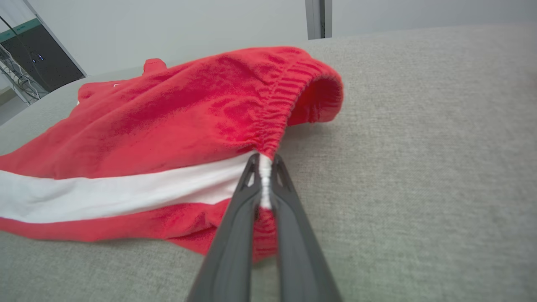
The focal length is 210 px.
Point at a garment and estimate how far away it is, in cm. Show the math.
Location: (127, 173)
Edges: (171, 67), (171, 241)
Apparent size = 241 - 67 = 174 px
Real size ≈ 11.3 cm
Depth = focal length · real size / apparent size = 210 · 11.3 / 174 = 13.6 cm
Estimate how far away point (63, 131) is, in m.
0.16
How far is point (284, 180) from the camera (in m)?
0.09
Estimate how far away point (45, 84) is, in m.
1.22
